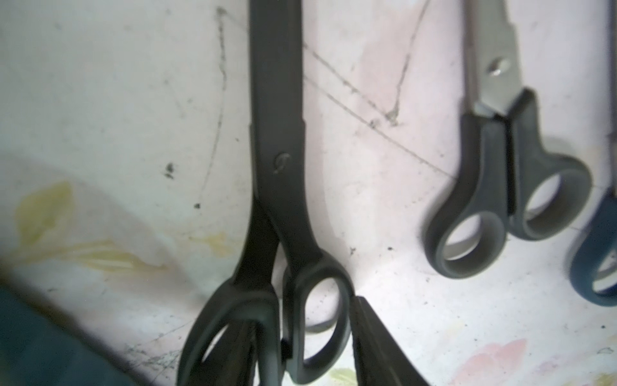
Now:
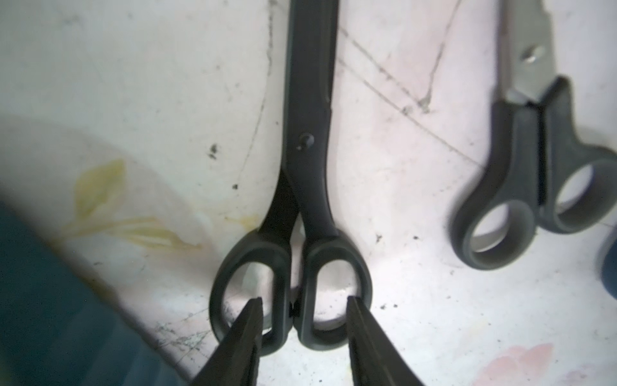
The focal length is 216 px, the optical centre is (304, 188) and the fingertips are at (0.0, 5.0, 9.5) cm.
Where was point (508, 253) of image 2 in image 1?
[480, 262]
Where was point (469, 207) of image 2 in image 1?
[441, 219]
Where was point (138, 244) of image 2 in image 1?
[96, 268]
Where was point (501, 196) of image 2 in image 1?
[471, 208]
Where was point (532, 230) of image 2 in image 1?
[503, 238]
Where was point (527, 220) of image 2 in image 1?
[498, 229]
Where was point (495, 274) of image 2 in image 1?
[469, 280]
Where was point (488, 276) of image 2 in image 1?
[462, 282]
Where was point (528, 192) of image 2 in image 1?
[497, 203]
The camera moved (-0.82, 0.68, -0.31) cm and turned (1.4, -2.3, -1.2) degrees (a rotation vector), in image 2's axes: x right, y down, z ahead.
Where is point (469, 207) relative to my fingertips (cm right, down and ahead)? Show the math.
Same point in image 1: (441, 219)
Lens distortion: small
With the camera's turn undone = (441, 219) rotated by (-1.4, 2.3, 1.2) degrees = (453, 228)
Parallax in y = 228 - 207 = 21 px
Pixels from centre = 228 - 188 = 40 px
Depth = (focal length × move down - pixels from centre × move ahead) / parallax = (216 × 0.68 - 40 × (-0.31)) / 21 = (146.88 - (-12.4)) / 21 = 159.28 / 21 = 7.6 cm
Right of the camera = (x - centre x) × depth / focal length = (469 - 304) × 7.6 / 216 = 5.8 cm
Down from the camera = (y - centre y) × depth / focal length = (207 - 188) × 7.6 / 216 = 0.7 cm
Offset = (right, down, depth) - fingertips = (5.8, 0.7, 7.6) - (0.0, 5.0, 9.5) = (5.8, -4.3, -1.9) cm
Between the fingers? no
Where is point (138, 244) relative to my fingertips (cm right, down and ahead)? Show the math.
Same point in image 1: (96, 268)
Lens distortion: small
With the camera's turn undone = (96, 268) rotated by (-1.4, 2.3, 1.2) degrees = (109, 267)
Parallax in x = 109 - 138 = -29 px
Pixels from centre = 109 - 304 = -195 px
Depth = (focal length × move right - pixels from centre × move ahead) / parallax = (216 × (-0.82) - (-195) × (-0.31)) / (-29) = (-177.12 - 60.45) / (-29) = -237.57 / (-29) = 8.2 cm
Right of the camera = (x - centre x) × depth / focal length = (138 - 304) × 8.2 / 216 = -6.3 cm
Down from the camera = (y - centre y) × depth / focal length = (244 - 188) × 8.2 / 216 = 2.1 cm
Offset = (right, down, depth) - fingertips = (-6.3, 2.1, 8.2) - (0.0, 5.0, 9.5) = (-6.3, -2.9, -1.3) cm
Between the fingers? no
